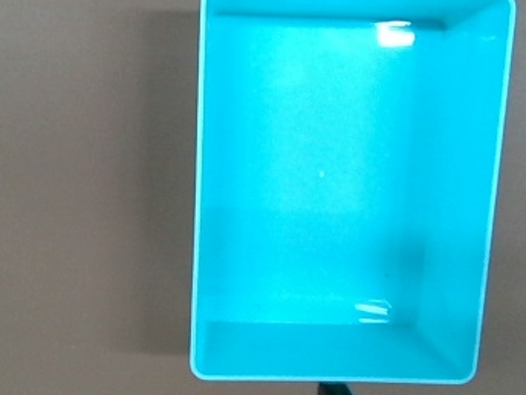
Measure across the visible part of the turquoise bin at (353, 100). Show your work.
Real size ≈ 25.0 cm
Edge pixels: (198, 179), (496, 188)
Size in pixels = sqrt((496 - 198)^2 + (188 - 179)^2) = 298 px
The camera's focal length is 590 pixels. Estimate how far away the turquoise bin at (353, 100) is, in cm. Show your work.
Depth = focal length * real size / size in pixels = 590 * 25.0 / 298 = 49.5 cm
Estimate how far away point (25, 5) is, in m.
0.527
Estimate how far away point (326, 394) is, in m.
0.140
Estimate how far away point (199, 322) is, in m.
0.518
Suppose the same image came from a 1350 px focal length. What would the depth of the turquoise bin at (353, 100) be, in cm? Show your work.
Depth = focal length * real size / size in pixels = 1350 * 25.0 / 298 = 113.3 cm
